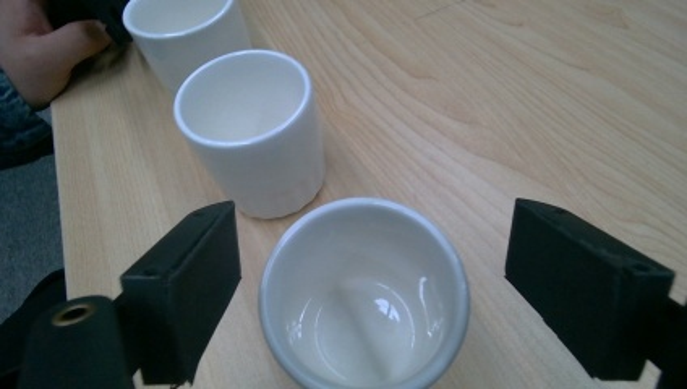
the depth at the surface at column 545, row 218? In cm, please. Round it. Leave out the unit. 8
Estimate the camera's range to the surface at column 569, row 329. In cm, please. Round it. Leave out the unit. 7
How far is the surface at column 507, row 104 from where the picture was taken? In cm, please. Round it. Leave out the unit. 23
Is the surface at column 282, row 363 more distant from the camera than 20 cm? no
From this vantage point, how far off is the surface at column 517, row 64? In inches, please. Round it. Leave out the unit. 10
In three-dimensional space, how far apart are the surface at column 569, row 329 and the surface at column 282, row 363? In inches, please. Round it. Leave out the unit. 3
